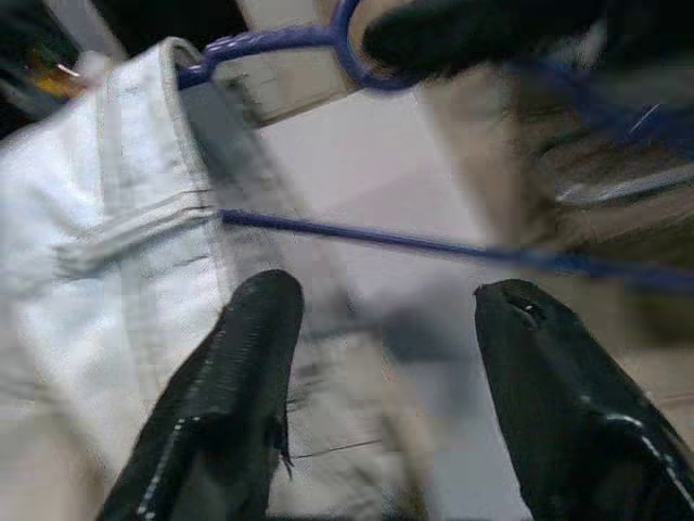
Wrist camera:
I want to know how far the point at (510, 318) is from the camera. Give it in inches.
3.2 in
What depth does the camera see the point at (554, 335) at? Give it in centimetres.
7.0 cm
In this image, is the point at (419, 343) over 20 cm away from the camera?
yes
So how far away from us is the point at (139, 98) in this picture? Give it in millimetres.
160 mm
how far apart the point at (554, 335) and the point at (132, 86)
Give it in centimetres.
16.4 cm
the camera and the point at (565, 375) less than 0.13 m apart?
yes
